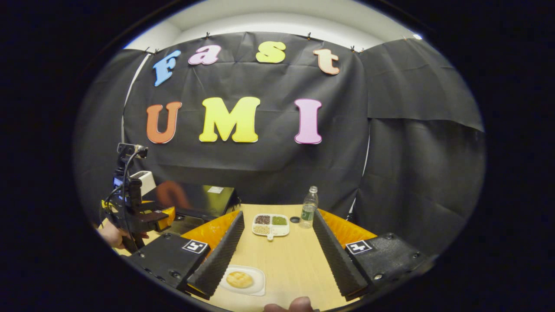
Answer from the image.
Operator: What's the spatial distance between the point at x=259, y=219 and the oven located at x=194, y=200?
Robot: 30.8 centimetres
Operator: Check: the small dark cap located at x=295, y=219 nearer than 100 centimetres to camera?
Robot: yes
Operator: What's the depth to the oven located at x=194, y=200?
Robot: 36.8 centimetres
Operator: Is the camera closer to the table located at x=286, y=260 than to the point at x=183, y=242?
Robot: no
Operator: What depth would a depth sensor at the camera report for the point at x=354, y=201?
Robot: 88.7 centimetres
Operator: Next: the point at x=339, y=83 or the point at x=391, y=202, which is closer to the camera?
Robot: the point at x=391, y=202
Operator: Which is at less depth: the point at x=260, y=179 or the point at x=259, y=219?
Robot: the point at x=259, y=219
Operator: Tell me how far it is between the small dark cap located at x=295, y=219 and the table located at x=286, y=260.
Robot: 24.7 centimetres
